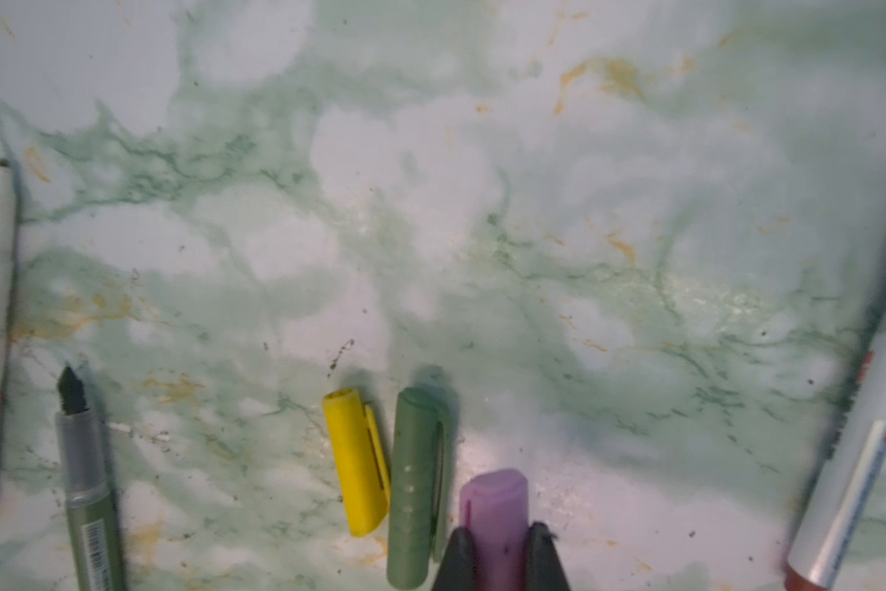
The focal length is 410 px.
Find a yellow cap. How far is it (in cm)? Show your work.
Pixel: (355, 459)
Edges: (345, 389), (375, 528)
Span in the image = sqrt((375 - 345)**2 + (528 - 389)**2) = 142 px
True span ~ 4.2 cm
Distance from the camera = focal length * true span / span in the image = 410 * 4.2 / 142 = 12.1 cm
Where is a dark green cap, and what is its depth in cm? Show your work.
Pixel: (416, 485)
Edges: (412, 589), (428, 389)
Span in the image = sqrt((428 - 412)**2 + (589 - 389)**2) = 201 px
True span ~ 5.9 cm
Distance from the camera = focal length * true span / span in the image = 410 * 5.9 / 201 = 12.0 cm
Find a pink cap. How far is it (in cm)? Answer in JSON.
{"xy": [494, 497], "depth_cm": 8.6}
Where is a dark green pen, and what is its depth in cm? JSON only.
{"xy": [89, 516], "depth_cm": 14.3}
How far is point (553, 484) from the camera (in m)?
0.128
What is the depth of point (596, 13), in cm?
10.8
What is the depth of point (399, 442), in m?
0.121
